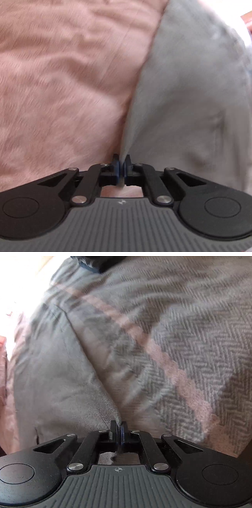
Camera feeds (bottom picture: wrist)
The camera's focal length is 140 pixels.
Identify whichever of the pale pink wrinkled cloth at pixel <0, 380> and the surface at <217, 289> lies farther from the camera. The pale pink wrinkled cloth at pixel <0, 380> is the farther one.
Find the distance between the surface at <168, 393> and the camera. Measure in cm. Somewhere near 21.3 centimetres.
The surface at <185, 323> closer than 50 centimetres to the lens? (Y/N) Y
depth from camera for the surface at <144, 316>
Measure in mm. That's 262 millimetres.
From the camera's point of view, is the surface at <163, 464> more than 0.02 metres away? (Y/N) Y
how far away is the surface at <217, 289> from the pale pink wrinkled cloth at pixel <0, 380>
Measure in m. My estimate is 1.058 metres.
